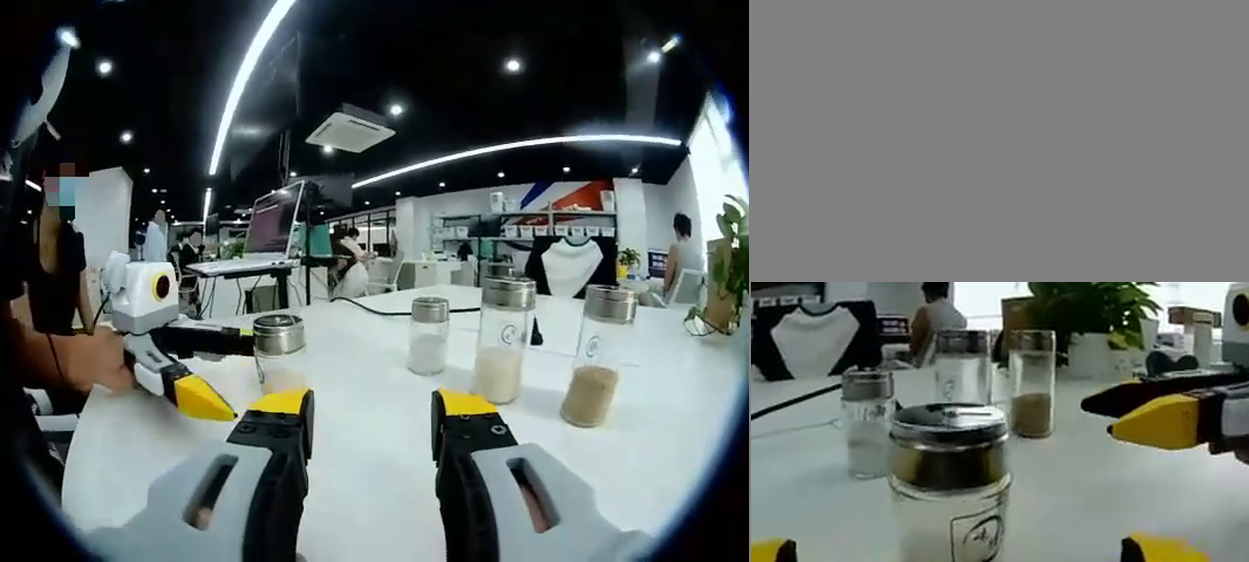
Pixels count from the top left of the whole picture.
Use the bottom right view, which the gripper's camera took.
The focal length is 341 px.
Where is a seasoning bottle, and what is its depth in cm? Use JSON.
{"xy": [948, 520], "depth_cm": 10.6}
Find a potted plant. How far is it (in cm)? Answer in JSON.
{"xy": [1089, 300], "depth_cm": 87.5}
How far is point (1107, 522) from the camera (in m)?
0.199
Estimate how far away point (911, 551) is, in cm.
11.3
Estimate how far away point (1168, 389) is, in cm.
21.0
